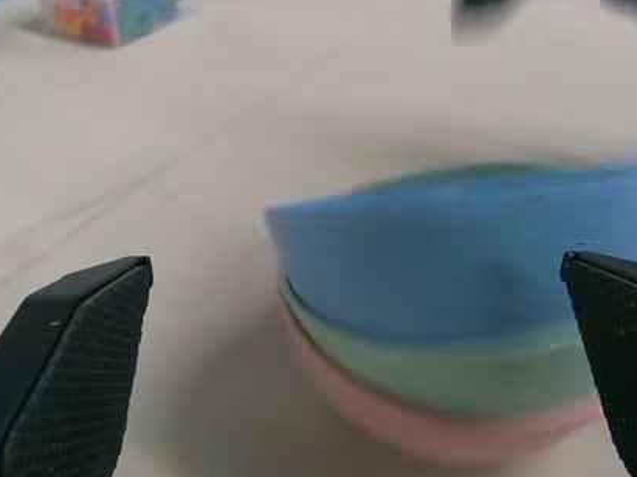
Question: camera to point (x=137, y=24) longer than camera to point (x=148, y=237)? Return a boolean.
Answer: true

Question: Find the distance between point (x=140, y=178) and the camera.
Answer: roughly 389 mm

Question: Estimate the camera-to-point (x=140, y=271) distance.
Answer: roughly 96 mm

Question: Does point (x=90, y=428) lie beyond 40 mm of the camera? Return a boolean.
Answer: true

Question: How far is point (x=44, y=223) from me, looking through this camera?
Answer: roughly 359 mm

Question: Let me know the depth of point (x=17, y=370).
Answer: roughly 64 mm

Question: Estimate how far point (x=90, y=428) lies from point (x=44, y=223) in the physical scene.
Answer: roughly 317 mm

